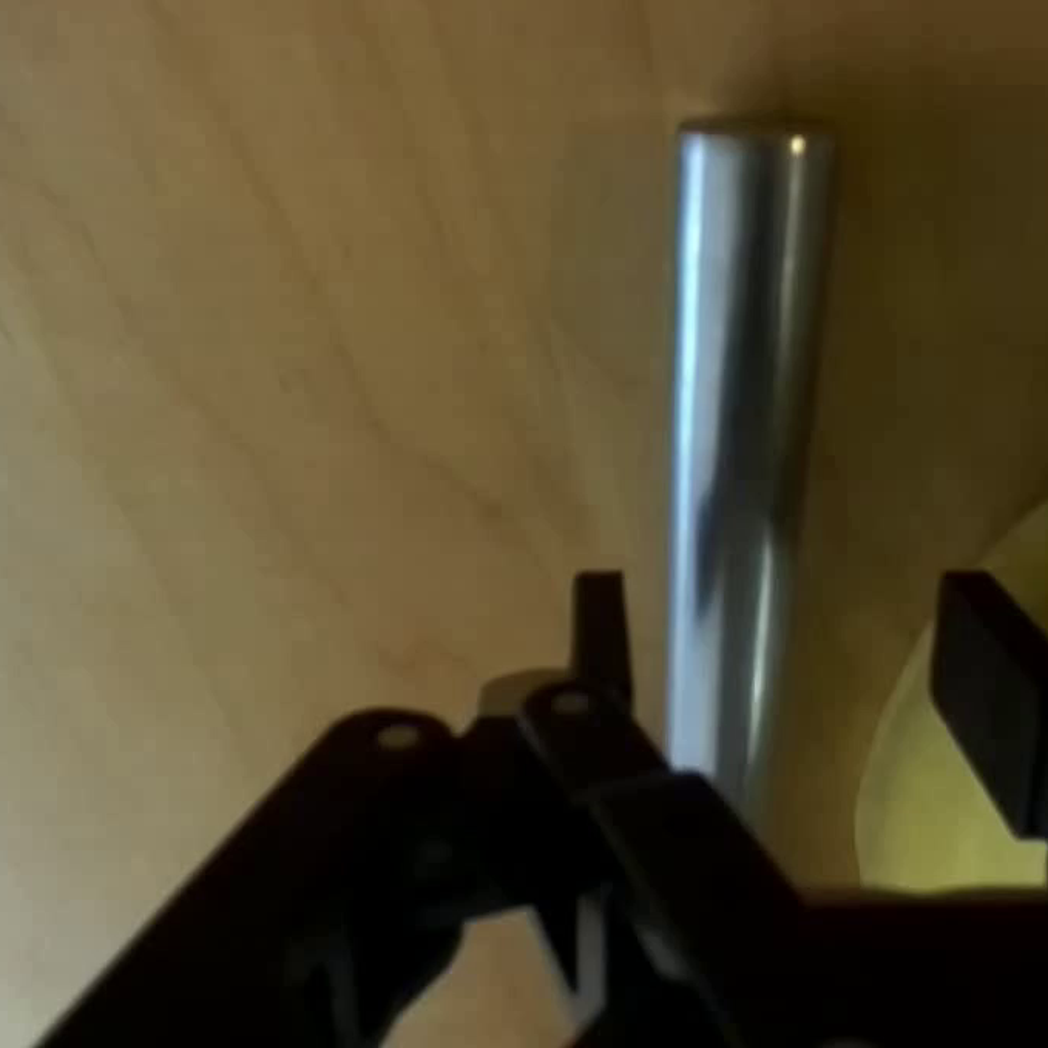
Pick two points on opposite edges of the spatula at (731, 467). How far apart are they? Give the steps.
True size ≈ 2.0 cm
Opposite edges: (671, 465), (804, 470)
Apparent size = √((804 - 671)² + (470 - 465)²) = 133 px
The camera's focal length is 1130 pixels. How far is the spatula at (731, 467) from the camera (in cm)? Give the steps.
Depth = focal length · true size / apparent size = 1130 · 2.0 / 133 = 17.0 cm
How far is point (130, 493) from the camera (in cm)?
20.4
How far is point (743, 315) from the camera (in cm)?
15.4
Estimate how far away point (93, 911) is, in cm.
27.3
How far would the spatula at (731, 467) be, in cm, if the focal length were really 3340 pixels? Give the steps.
Depth = focal length · true size / apparent size = 3340 · 2.0 / 133 = 50.2 cm
